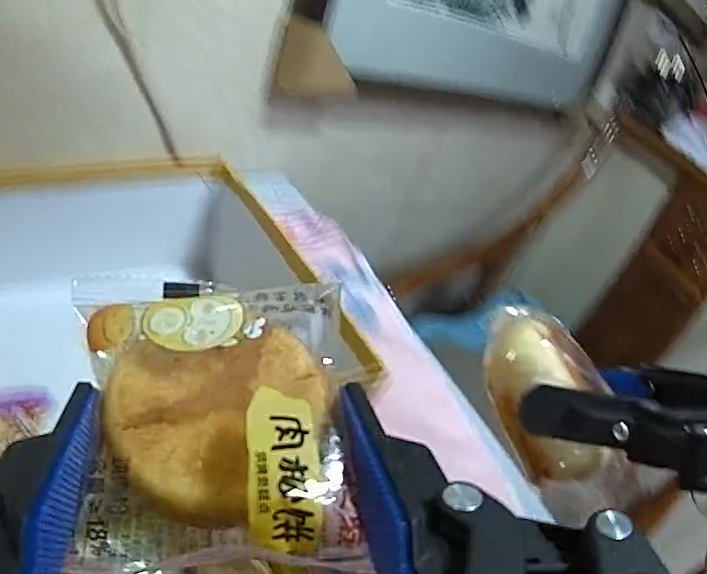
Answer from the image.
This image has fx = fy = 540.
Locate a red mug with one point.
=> There isn't a red mug in this view.
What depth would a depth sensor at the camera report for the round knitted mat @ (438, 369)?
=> This photo doesn't show any round knitted mat.
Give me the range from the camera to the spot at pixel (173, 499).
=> 9.6 centimetres, roughly.
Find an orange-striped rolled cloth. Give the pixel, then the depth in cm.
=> The camera can't see the orange-striped rolled cloth from here.
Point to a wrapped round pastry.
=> (207, 425)
